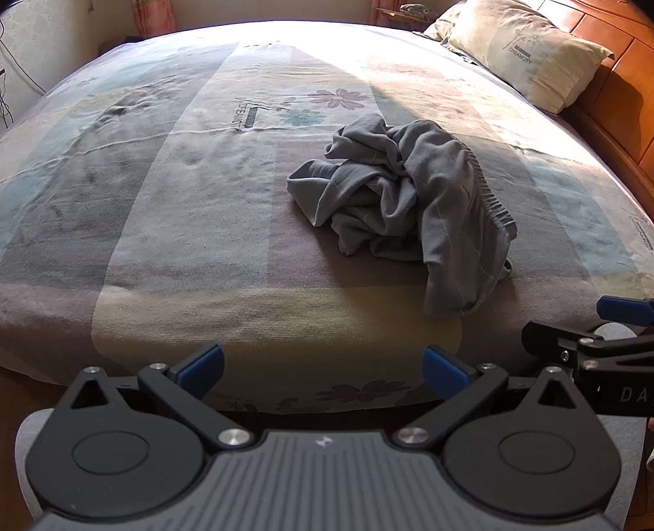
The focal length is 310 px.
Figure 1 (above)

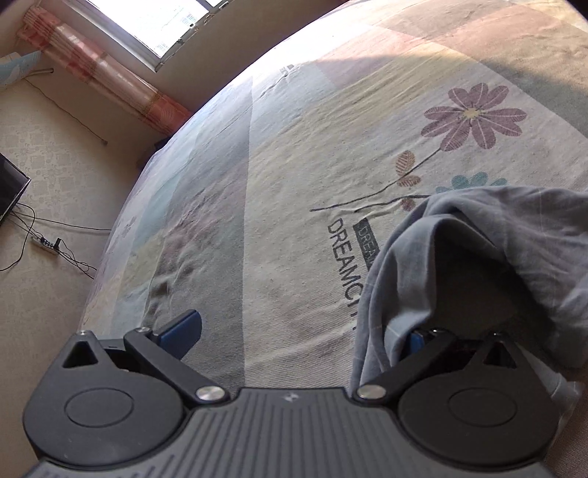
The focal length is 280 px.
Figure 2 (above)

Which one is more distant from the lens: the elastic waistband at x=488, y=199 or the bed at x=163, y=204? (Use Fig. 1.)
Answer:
The bed.
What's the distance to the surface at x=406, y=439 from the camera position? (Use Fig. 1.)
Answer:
0.058 m.
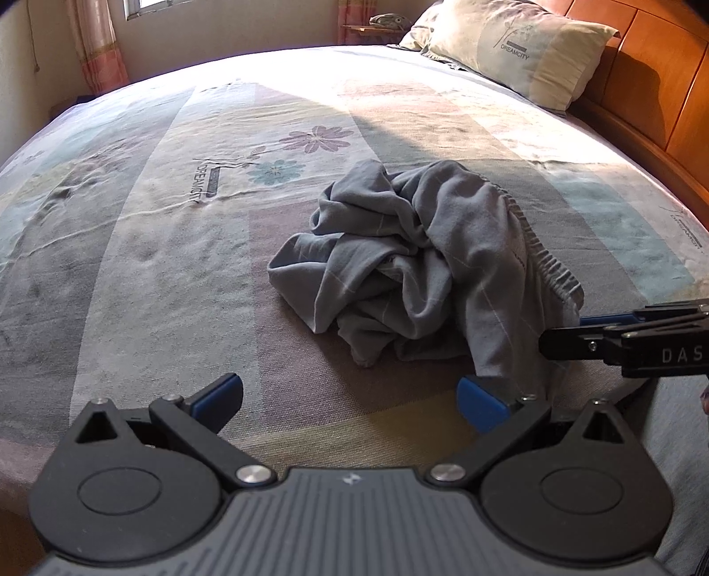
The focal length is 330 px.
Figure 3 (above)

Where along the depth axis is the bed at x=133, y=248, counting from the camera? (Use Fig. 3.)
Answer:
0.287 m.
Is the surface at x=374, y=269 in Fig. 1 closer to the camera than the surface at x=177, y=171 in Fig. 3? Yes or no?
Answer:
Yes.
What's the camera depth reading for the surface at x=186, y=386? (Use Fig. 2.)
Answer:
0.063 m.
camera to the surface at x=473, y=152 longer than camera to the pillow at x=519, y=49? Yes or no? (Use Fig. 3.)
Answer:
No.
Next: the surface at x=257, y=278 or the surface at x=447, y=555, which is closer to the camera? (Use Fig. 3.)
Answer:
The surface at x=447, y=555.
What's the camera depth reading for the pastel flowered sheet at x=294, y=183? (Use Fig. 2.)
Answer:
0.294 m.
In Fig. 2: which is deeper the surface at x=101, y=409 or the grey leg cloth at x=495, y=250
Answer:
The grey leg cloth at x=495, y=250.
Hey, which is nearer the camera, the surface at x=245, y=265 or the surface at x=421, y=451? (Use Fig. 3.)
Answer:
The surface at x=421, y=451.
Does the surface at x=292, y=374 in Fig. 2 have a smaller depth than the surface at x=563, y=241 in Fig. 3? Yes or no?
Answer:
Yes.
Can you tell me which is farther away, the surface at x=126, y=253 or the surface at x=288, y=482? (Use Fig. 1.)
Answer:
The surface at x=126, y=253.
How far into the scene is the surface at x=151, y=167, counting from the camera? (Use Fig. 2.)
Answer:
1.149 m.
